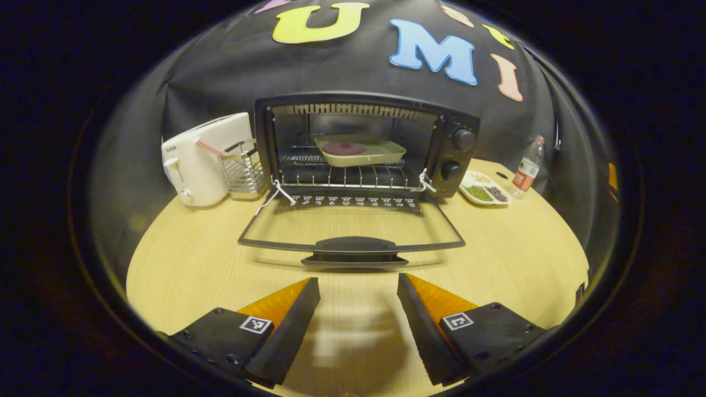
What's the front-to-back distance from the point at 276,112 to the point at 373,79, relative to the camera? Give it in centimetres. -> roughly 20.7 cm
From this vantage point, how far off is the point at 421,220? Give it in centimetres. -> roughly 28.3 cm
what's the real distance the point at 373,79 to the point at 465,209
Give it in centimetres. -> roughly 49.5 cm
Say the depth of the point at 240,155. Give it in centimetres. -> roughly 24.0 cm
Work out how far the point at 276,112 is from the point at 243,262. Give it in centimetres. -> roughly 25.4 cm
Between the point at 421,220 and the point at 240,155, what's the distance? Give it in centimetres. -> roughly 33.0 cm
